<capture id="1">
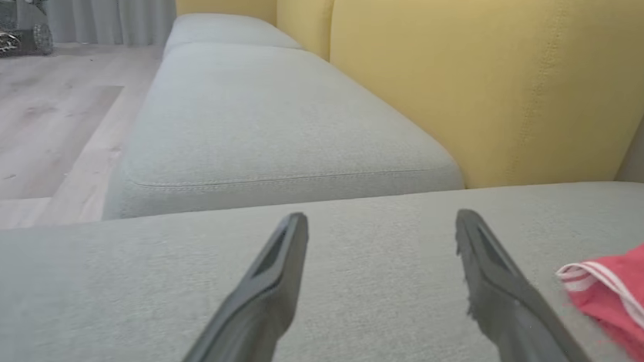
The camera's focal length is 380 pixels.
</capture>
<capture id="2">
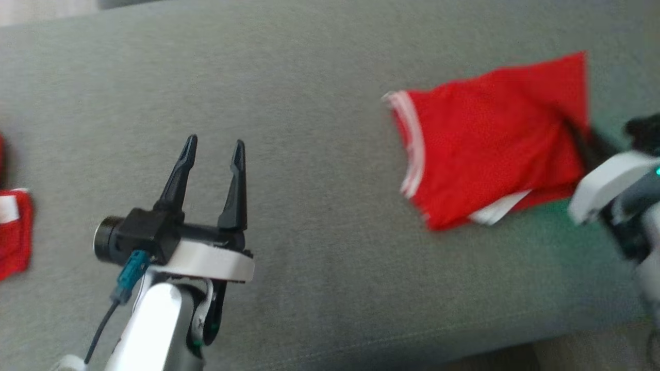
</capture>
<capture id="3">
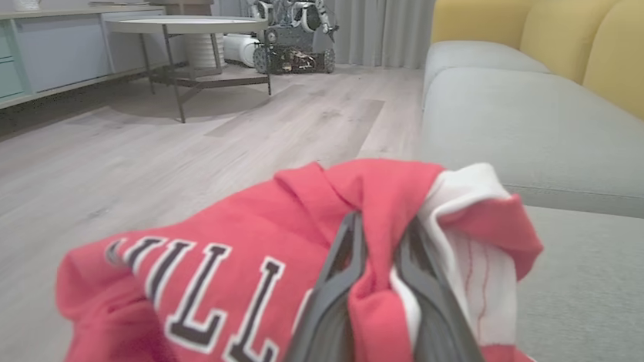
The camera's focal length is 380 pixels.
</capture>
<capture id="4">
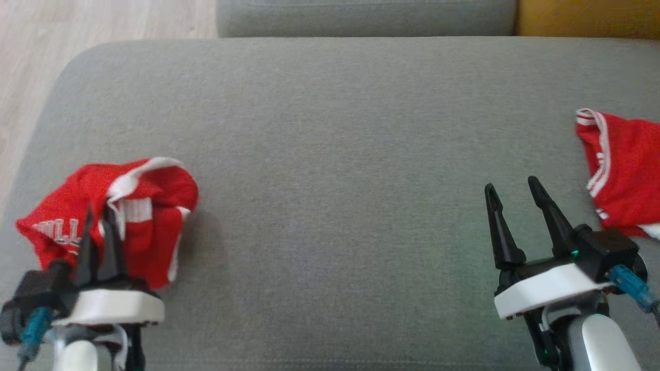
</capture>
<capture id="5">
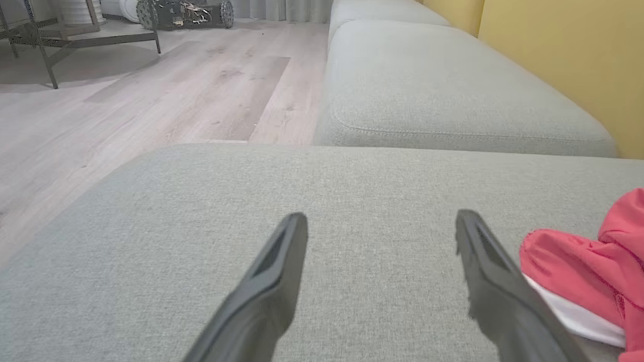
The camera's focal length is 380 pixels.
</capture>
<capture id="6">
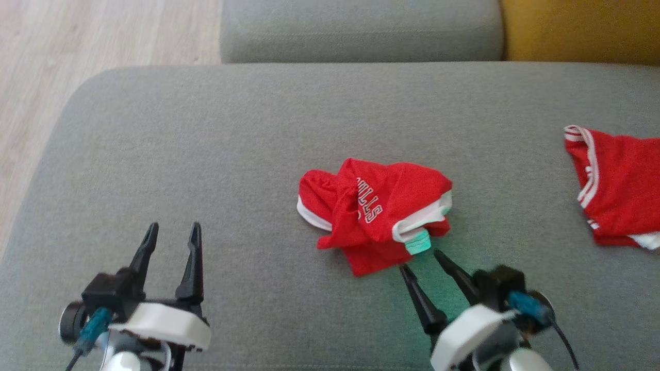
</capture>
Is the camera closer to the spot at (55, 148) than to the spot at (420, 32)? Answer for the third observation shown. Yes.
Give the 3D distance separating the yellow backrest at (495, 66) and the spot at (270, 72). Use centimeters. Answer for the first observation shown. 57.9 cm.
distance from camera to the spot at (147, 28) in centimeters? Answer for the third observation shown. 190.4 cm.
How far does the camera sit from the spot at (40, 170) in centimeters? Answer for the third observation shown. 150.7 cm.
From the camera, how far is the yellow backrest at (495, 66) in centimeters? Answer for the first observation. 61.1 cm.
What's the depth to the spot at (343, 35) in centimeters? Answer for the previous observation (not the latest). 129.2 cm.
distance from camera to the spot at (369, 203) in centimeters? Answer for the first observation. 41.4 cm.
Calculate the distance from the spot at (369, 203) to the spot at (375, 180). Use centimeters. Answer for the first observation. 17.7 cm.
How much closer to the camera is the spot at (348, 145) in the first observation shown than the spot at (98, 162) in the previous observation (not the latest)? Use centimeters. 60.7 cm.
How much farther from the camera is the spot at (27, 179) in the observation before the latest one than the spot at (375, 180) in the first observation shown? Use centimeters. 55.1 cm.
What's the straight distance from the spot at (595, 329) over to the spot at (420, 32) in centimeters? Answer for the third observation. 369.5 cm.
